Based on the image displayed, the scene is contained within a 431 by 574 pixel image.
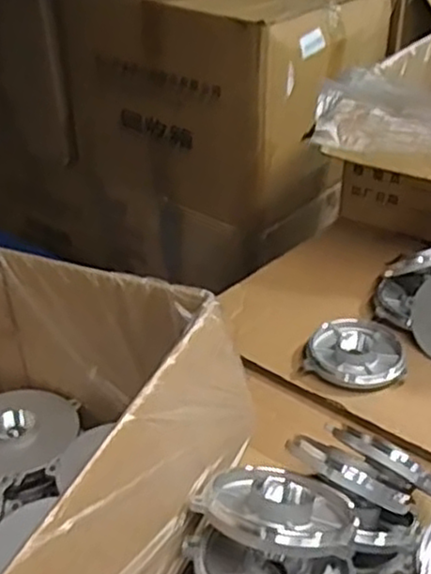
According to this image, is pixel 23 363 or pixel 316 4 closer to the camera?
pixel 23 363

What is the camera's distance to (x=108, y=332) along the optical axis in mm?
645

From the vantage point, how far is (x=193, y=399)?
521mm

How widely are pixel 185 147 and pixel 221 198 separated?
0.445 ft

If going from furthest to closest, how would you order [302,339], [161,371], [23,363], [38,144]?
[38,144] > [302,339] > [23,363] > [161,371]

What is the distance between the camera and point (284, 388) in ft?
2.618

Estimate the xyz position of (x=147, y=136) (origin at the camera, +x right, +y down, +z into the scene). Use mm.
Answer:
(-152, -340, 1608)

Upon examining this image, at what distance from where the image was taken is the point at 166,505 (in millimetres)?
494

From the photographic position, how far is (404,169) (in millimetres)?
899

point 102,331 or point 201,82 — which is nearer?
point 102,331

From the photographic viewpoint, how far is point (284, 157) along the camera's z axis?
1.460 metres

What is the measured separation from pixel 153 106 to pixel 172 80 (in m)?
0.091

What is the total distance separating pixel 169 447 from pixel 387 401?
1.153 feet

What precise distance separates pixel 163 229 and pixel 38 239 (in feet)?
1.772

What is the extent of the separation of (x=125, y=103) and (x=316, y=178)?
473mm

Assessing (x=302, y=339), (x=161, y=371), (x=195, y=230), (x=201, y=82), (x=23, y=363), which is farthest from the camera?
(x=195, y=230)

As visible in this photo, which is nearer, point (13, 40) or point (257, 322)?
point (257, 322)

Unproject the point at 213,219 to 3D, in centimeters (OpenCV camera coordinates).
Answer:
(-0.4, -15.7, 163.2)

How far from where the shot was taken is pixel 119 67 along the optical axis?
1593 millimetres

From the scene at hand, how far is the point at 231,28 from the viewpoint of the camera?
131.7 cm

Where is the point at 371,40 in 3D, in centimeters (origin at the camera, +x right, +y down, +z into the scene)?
(35.0, -55.2, 157.6)

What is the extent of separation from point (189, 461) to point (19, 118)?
5.121 feet

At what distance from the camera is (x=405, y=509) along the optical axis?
1.906 feet
